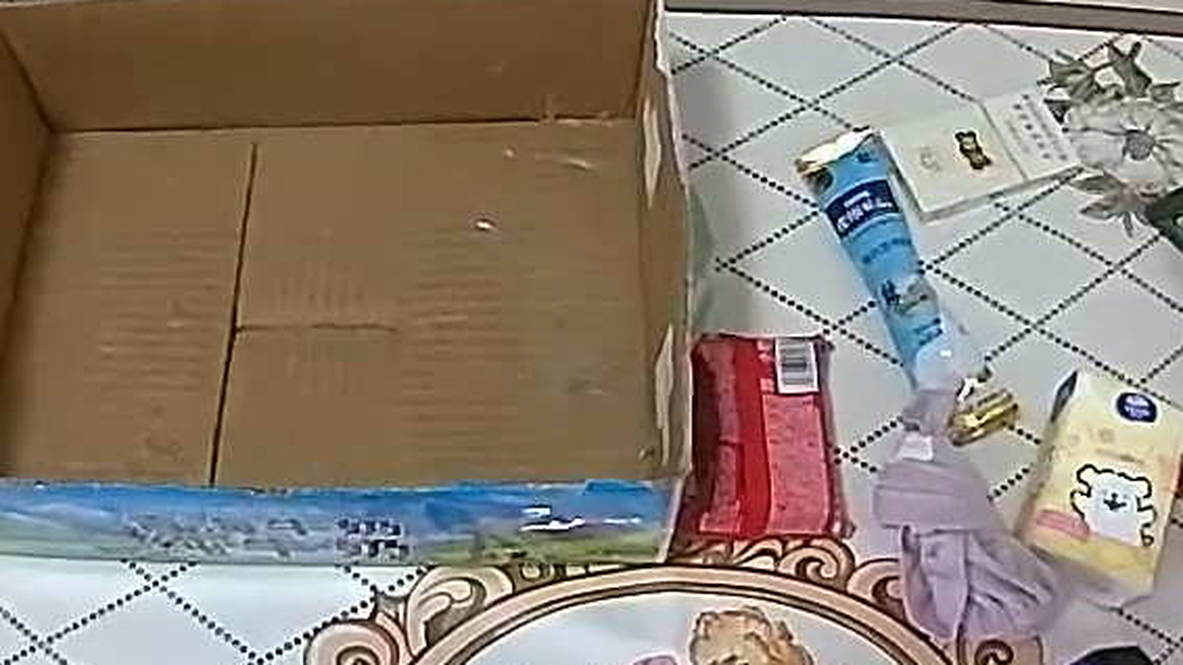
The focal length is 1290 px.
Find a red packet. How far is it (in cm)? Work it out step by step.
Location: (766, 438)
Edges: (745, 334), (764, 542)
Apparent size = sqrt((764 - 745)^2 + (542 - 334)^2) = 209 px
True size ≈ 10.0 cm
Distance from the camera = focal length * true size / apparent size = 1290 * 10.0 / 209 = 61.7 cm
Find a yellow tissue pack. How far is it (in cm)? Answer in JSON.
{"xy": [1104, 490], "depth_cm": 53.3}
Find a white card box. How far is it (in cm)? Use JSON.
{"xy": [985, 145], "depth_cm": 67.9}
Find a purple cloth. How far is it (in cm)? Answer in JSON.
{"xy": [964, 553], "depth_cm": 52.8}
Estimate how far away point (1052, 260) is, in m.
0.644
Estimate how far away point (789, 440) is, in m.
0.579
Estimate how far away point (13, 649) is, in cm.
55.8
